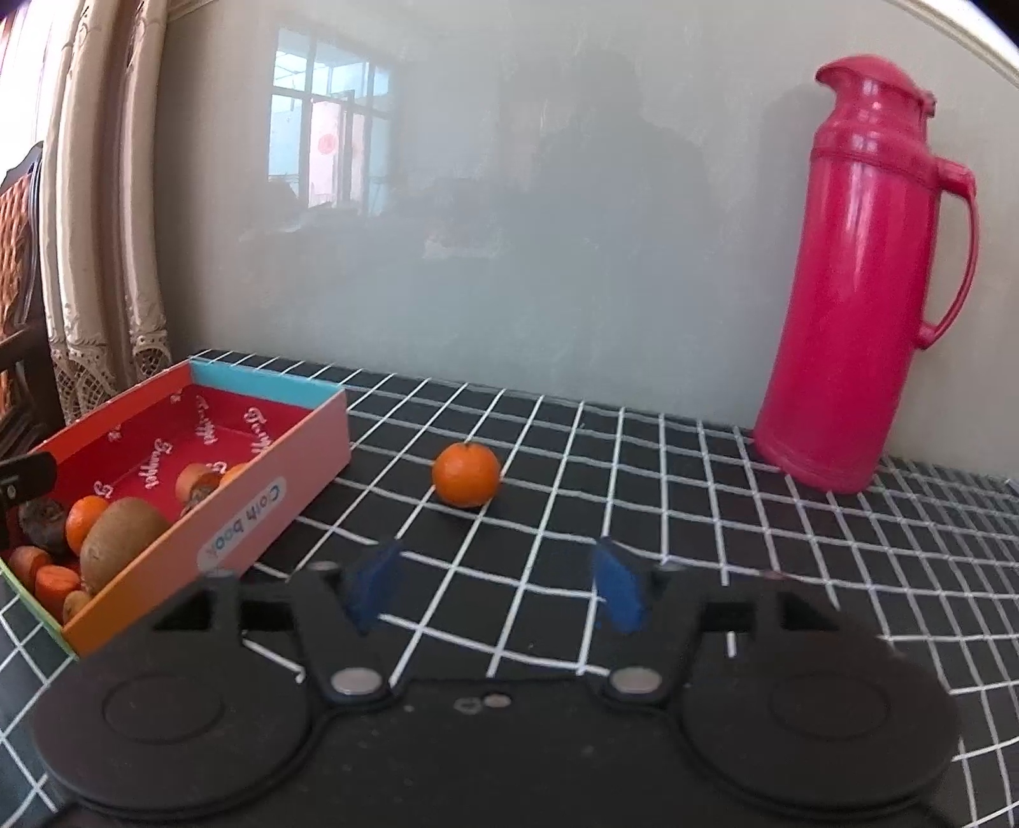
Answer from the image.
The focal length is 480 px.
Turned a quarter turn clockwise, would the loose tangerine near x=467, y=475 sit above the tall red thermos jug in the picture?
yes

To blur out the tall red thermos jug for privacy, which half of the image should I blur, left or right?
right

